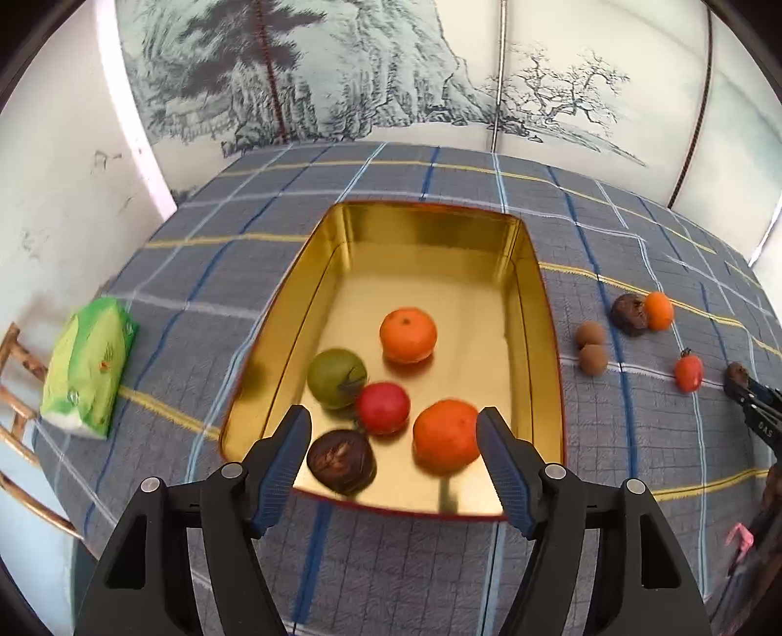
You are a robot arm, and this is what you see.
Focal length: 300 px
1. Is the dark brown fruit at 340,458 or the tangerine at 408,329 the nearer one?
The dark brown fruit.
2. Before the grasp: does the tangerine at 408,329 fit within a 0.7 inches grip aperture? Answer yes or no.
No.
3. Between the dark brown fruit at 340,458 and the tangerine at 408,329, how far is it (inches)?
Approx. 3.5 inches.
